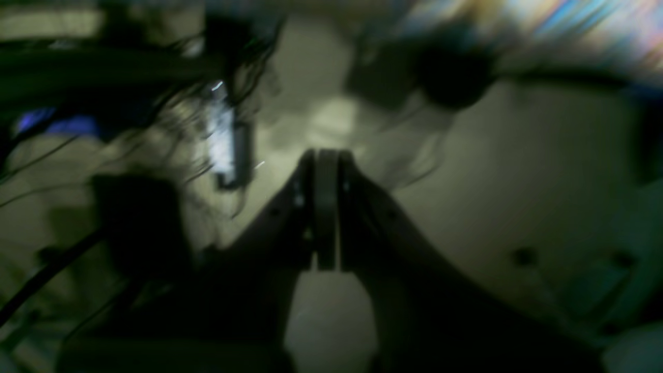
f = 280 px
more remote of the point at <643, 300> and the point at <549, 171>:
The point at <643, 300>
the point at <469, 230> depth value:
0.232 m
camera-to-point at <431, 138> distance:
0.207 m
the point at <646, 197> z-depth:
0.223 m
